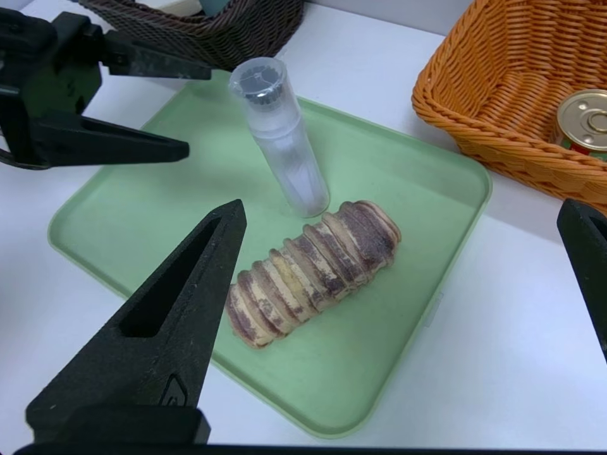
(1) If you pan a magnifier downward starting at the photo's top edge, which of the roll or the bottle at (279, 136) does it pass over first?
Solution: the bottle
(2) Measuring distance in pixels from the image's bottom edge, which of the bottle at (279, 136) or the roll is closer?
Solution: the roll
